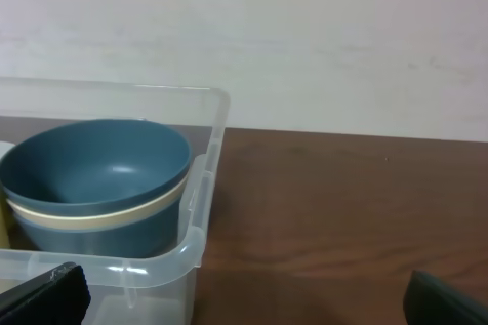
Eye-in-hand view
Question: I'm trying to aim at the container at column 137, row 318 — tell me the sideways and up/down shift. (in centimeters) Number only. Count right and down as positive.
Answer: (-5.8, +8.0)

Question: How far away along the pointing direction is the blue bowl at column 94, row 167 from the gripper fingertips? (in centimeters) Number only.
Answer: 27.4

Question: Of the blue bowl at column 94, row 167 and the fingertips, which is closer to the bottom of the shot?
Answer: the fingertips

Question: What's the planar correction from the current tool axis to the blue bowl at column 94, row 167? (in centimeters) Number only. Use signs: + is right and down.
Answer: (-16.9, +8.1)

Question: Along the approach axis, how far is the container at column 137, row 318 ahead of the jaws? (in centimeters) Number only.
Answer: 6.3

